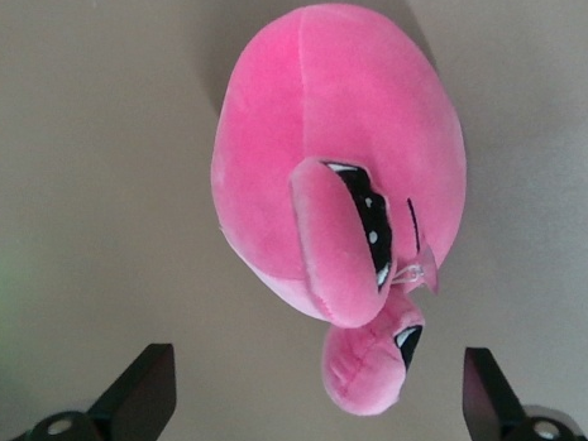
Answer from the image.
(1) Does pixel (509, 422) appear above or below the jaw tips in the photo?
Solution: In the photo, pixel (509, 422) is below the jaw tips.
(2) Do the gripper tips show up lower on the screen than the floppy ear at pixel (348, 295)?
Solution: Yes.
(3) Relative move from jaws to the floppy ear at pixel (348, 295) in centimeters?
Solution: Roughly 1.0 cm to the right, 2.8 cm up and 0.2 cm forward.
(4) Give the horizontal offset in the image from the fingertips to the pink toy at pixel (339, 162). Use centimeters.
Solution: Should be 0.6 cm to the right.
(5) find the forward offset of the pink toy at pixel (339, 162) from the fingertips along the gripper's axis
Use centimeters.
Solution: Still 2.6 cm.
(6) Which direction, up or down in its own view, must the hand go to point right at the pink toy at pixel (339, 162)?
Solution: The answer is up.
